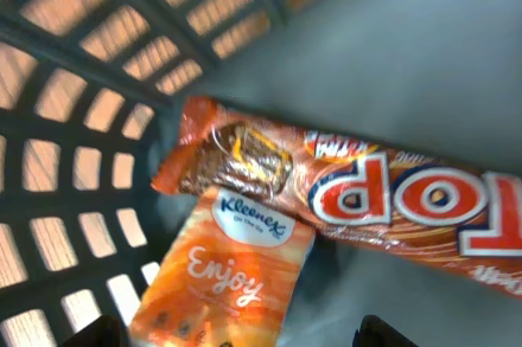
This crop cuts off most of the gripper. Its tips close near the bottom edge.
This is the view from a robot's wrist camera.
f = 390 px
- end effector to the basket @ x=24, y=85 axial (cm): 6.1
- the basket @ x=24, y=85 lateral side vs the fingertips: left
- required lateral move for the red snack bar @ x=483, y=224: right
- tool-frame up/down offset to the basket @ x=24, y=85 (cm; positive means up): 5.0
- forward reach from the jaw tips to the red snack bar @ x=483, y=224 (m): 0.057
